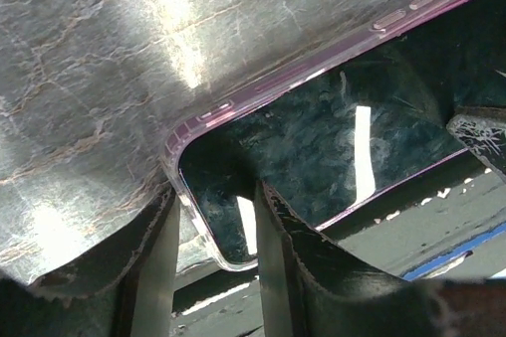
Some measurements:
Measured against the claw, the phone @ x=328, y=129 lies right.
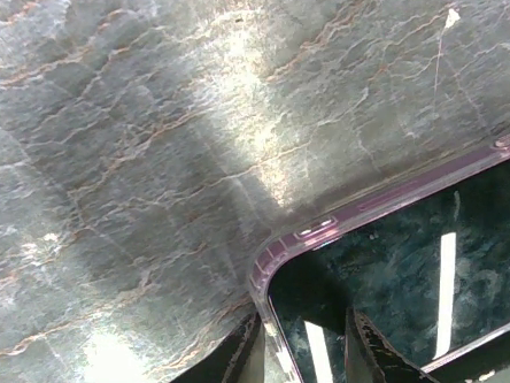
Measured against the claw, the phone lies right.
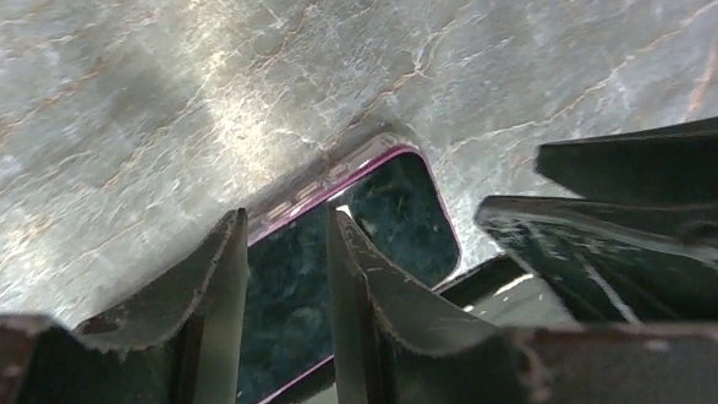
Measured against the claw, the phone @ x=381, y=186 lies right.
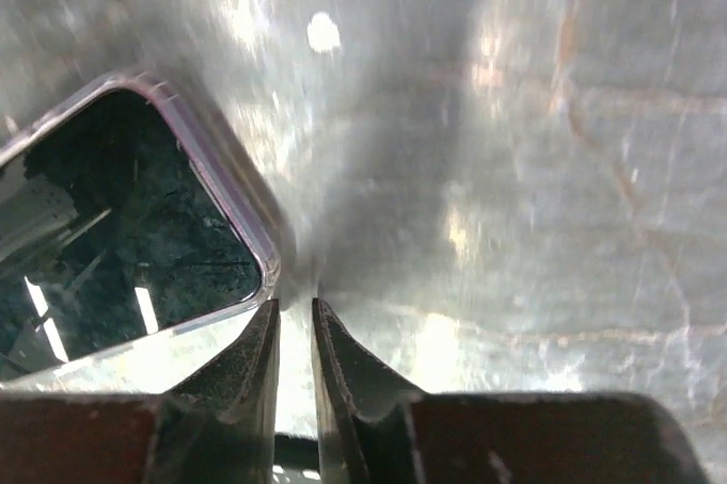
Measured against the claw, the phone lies left.
